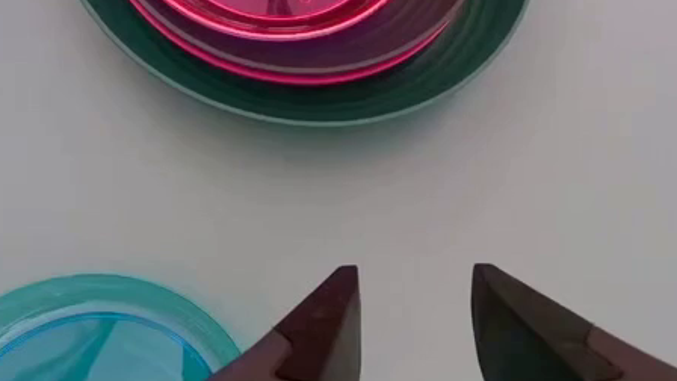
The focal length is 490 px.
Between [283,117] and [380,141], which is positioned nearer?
[283,117]

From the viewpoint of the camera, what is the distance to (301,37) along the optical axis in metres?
0.258

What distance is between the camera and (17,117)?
26.2 centimetres

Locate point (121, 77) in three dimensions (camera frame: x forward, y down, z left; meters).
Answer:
(0.275, -0.061, 0.117)

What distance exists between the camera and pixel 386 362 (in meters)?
0.249

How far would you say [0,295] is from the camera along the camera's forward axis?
23.4cm

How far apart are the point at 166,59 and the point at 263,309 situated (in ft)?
0.439

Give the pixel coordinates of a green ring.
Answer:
(488, 47)

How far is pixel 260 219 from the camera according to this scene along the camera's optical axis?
262mm

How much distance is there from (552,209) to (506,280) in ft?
0.688

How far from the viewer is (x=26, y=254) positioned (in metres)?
0.243

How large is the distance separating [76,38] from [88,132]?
5.6 cm

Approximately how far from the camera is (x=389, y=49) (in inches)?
10.32

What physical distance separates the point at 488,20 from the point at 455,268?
13.7 cm

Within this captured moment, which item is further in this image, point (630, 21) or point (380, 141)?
point (630, 21)

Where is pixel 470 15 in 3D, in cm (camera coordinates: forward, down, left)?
(28.0, -9.8, -7.4)

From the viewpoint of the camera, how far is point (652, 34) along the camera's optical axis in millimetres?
322

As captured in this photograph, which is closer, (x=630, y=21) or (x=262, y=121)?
(x=262, y=121)
